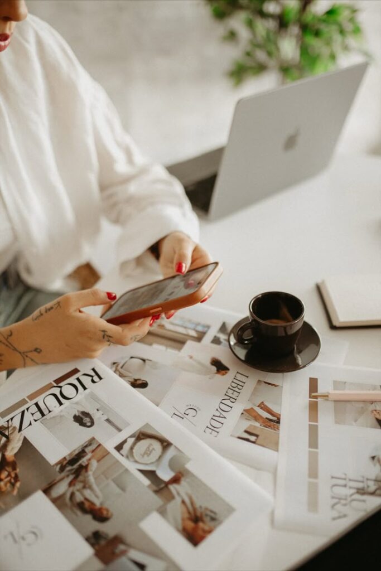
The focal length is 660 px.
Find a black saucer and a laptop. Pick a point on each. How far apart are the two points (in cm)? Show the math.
Black saucer: at (278, 363), depth ≈ 78.0 cm
Laptop: at (271, 143), depth ≈ 102.5 cm
Difference across the image ≈ 31.7 cm
Depth difference = 102.5 - 78.0 = 24.5 cm
Total distance = √(difference across the image² + depth difference²) = √(31.7² + 24.5²) = 40.1 cm
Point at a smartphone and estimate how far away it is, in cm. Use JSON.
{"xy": [164, 294], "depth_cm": 78.6}
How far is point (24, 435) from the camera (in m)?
0.72
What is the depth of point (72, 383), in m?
0.77
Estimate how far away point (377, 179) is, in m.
1.17
